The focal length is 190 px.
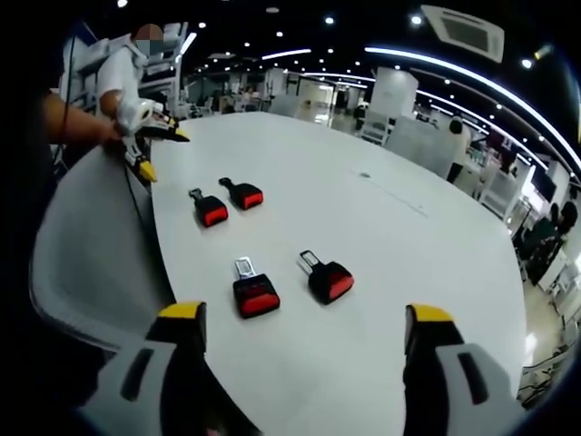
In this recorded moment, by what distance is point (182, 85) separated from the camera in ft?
12.982

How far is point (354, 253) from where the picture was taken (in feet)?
1.034

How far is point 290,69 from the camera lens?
16.591ft

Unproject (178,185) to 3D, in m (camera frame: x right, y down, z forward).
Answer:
(-0.306, -0.095, 0.421)

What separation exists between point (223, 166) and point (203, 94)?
5894mm

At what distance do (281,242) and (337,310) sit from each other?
141mm

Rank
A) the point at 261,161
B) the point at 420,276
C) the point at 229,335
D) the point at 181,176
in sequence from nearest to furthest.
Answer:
1. the point at 229,335
2. the point at 420,276
3. the point at 181,176
4. the point at 261,161

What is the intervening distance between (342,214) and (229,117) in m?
1.435

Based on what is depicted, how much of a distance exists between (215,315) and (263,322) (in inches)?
2.37

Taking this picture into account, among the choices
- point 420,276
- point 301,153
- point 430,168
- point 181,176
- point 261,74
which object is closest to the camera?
point 420,276

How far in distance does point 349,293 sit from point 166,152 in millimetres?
823

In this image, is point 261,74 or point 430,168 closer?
point 430,168

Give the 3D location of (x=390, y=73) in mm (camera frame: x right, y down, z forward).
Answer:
(2517, -4009, 3508)

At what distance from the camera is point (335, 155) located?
742 mm

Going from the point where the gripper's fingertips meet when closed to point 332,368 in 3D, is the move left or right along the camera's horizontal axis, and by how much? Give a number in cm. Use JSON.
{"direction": "right", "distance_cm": 3.6}

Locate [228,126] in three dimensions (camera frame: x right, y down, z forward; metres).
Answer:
(-0.424, -0.590, 1.024)

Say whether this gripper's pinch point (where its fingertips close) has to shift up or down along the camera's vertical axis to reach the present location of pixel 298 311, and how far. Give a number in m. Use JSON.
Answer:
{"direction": "down", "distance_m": 0.050}

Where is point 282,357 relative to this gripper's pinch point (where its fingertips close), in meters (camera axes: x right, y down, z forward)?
(-0.020, 0.087, 0.048)

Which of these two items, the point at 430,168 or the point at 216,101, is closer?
the point at 430,168

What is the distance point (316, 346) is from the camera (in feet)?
0.616

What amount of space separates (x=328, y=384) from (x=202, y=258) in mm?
244

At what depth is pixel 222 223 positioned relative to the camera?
1.093 feet

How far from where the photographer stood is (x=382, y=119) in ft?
8.830

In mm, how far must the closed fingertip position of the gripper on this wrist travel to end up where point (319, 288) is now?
116

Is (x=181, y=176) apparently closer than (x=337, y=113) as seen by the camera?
Yes

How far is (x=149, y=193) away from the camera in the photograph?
0.396 m

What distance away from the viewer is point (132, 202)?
28.6 centimetres
